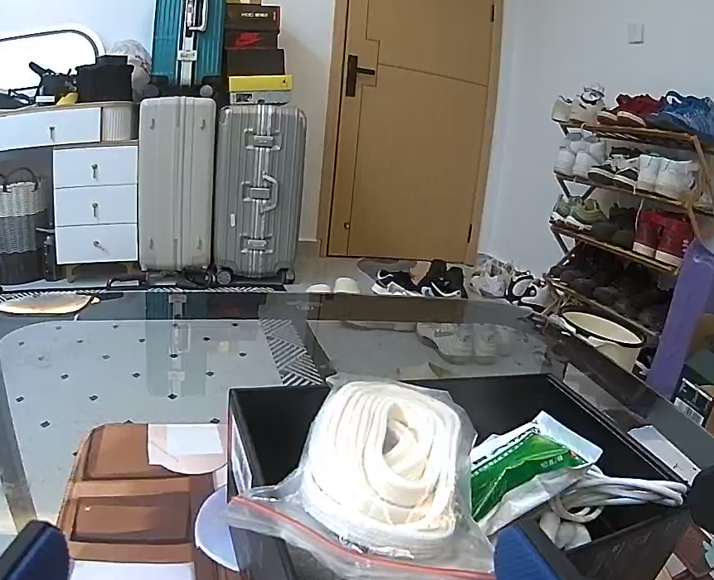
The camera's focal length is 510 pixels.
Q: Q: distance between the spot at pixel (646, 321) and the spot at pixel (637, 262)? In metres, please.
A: about 0.325 m
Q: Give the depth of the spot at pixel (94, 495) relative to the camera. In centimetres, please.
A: about 21.9 cm
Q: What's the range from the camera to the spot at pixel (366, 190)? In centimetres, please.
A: about 261.6 cm
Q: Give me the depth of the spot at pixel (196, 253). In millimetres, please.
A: about 1980 mm
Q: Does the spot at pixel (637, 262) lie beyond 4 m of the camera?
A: no
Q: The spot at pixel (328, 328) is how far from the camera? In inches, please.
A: about 20.9 in
